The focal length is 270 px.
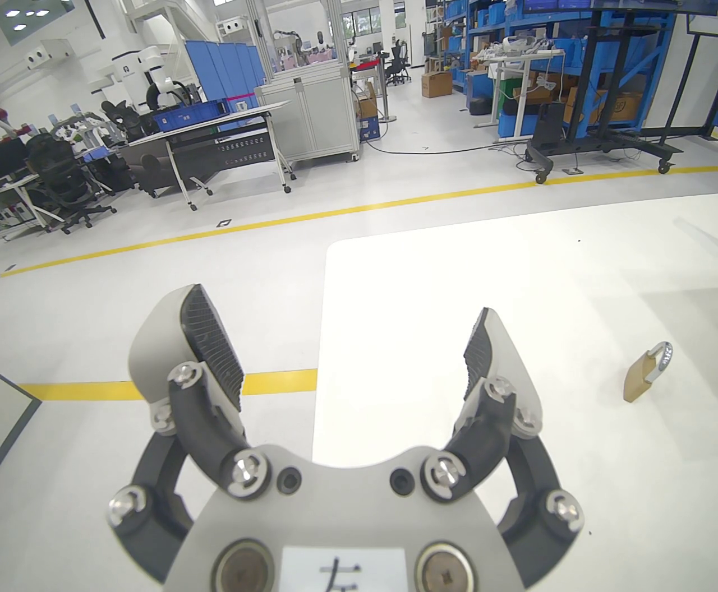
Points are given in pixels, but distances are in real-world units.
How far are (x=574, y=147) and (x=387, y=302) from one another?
8.738 ft

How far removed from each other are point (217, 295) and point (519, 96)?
3451 mm

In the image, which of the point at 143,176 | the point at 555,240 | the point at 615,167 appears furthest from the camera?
the point at 143,176

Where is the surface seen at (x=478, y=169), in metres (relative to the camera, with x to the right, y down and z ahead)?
(1.163, -1.137, 2.353)

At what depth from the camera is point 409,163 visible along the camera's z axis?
2732 millimetres

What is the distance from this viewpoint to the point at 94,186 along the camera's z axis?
360.0cm

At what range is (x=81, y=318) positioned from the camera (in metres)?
1.80

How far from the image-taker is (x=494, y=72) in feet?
10.25

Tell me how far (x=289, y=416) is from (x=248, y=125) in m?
2.63

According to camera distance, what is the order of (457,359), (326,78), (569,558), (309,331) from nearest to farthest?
(569,558), (457,359), (309,331), (326,78)

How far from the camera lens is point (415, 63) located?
661.1 cm

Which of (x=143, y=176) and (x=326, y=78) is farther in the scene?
(x=143, y=176)

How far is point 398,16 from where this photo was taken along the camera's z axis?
19.578 feet

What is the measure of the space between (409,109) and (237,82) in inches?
185.05

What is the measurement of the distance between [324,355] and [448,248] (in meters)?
0.27

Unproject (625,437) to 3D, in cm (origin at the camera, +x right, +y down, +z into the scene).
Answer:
(25.6, 13.1, 22.5)

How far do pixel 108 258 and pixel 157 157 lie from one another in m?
1.50

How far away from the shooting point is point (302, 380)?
1.16 m

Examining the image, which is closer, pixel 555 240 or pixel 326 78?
pixel 555 240

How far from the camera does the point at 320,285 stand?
5.202 feet

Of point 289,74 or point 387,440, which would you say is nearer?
point 387,440

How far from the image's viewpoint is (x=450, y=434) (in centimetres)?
25.8

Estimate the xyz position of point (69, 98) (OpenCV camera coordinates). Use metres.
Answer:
(-4.935, -3.477, 4.161)
